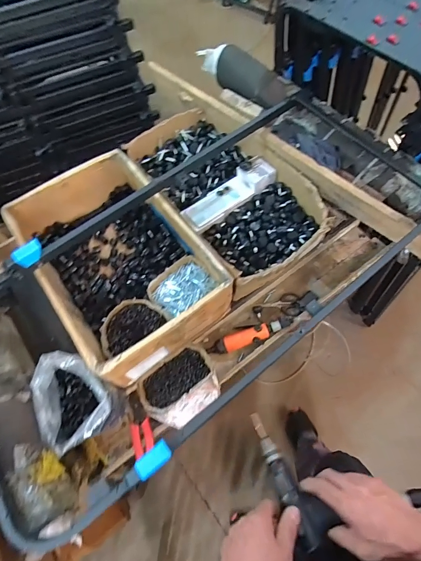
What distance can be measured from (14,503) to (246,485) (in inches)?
38.90

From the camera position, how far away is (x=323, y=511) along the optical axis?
487mm

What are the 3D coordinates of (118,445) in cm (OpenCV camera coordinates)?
(-22.4, 40.2, 77.4)

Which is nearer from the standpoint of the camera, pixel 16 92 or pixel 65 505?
pixel 65 505

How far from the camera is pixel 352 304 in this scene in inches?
60.91

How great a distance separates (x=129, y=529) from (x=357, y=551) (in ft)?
3.567

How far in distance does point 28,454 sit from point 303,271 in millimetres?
790

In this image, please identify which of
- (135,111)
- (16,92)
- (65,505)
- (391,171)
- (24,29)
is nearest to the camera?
(65,505)

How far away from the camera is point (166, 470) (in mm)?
1291

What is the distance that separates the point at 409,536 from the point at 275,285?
1.931 ft

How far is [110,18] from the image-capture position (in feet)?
3.876

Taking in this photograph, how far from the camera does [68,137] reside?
1.456 meters

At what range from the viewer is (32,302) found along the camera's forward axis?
0.883 meters

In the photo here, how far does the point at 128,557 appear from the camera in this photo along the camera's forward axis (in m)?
1.172

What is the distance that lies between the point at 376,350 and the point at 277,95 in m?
1.253

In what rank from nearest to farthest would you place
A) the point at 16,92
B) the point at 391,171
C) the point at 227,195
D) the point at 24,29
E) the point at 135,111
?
the point at 391,171 < the point at 227,195 < the point at 24,29 < the point at 16,92 < the point at 135,111

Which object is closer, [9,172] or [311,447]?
[311,447]

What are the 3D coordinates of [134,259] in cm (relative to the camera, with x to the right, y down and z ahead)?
(-21.9, -6.1, 91.8)

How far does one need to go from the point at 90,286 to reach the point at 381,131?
6.232ft

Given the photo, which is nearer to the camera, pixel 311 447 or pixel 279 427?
pixel 311 447

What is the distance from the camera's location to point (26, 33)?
112.6cm

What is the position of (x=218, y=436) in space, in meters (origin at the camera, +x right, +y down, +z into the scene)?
(0.035, 0.660, 1.340)

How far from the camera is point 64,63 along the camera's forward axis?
49.22 inches
